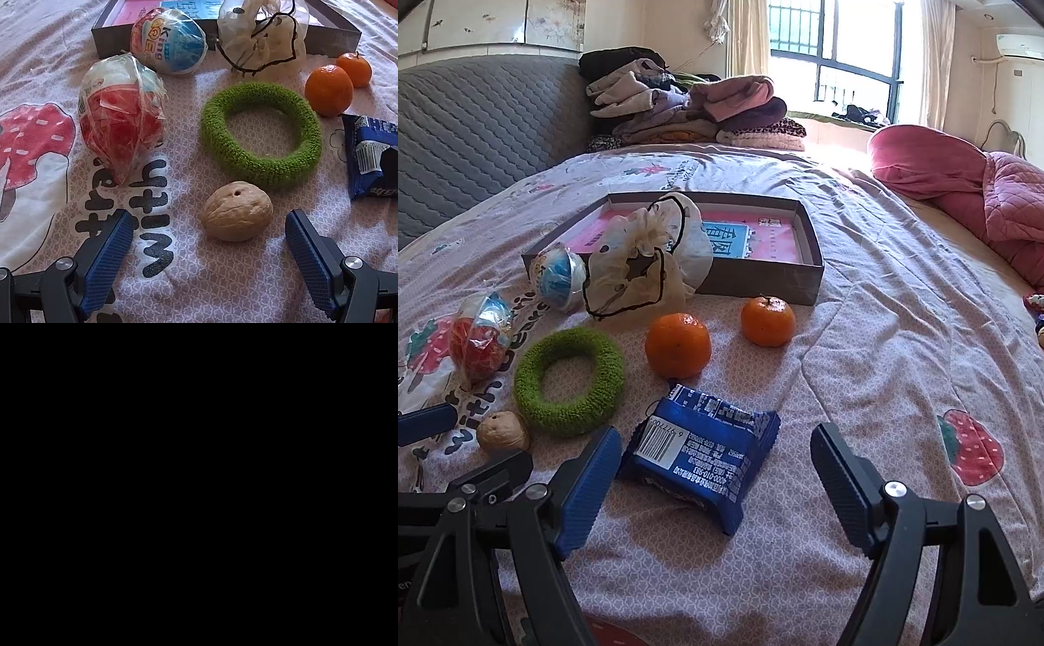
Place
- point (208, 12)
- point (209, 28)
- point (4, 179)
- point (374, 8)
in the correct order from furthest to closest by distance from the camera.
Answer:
point (374, 8) > point (208, 12) > point (209, 28) > point (4, 179)

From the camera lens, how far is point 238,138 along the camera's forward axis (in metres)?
0.16

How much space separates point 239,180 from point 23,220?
0.13 meters

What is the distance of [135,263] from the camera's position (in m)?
0.11

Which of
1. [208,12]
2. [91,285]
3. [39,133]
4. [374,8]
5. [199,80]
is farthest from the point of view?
[374,8]

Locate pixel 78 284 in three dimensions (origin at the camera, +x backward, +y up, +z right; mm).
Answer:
(-68, -41, -40)

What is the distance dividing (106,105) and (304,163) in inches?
4.31

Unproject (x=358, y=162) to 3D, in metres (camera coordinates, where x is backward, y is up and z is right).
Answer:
(-0.137, -0.002, 0.103)

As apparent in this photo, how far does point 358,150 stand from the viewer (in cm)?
13.8

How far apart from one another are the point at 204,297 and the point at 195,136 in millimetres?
96

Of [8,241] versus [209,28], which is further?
[209,28]

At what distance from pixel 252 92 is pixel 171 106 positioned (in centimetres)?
5.8

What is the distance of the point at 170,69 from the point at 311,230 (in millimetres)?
152

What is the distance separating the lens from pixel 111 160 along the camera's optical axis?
0.12m

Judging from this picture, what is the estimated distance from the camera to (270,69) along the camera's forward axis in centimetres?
17.8

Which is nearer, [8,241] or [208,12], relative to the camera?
[8,241]

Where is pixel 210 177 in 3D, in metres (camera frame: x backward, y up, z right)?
(-0.143, -0.009, 0.007)

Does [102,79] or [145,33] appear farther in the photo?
[145,33]

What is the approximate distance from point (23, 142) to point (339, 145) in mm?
232

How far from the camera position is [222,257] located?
11.4 cm

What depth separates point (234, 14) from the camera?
0.16m

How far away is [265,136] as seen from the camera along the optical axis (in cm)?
15.9

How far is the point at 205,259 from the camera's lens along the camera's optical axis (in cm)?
11.3
